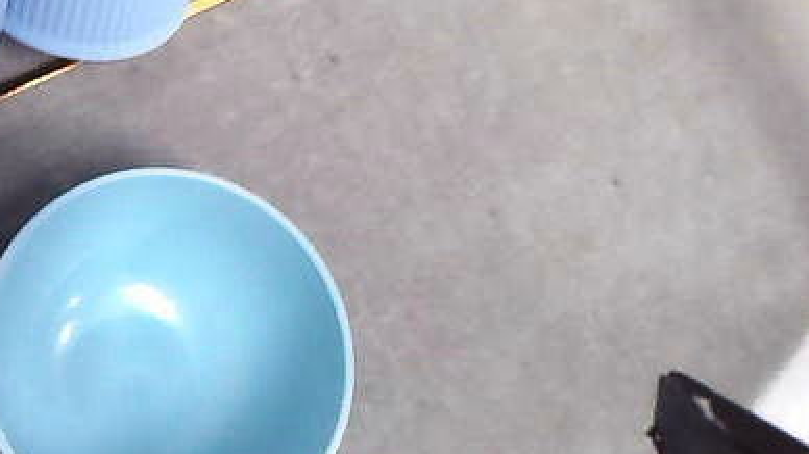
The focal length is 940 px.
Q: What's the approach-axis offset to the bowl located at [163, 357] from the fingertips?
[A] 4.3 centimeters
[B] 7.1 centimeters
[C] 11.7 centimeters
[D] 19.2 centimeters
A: D
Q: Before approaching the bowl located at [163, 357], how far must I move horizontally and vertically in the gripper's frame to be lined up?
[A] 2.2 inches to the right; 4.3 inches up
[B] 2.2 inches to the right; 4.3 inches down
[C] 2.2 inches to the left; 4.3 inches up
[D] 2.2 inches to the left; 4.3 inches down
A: D
